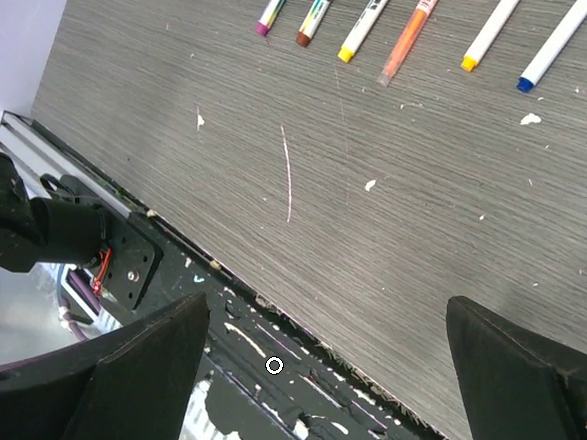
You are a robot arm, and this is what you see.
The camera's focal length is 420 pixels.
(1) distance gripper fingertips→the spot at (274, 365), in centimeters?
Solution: Around 18.7 centimeters to the spot at (274, 365).
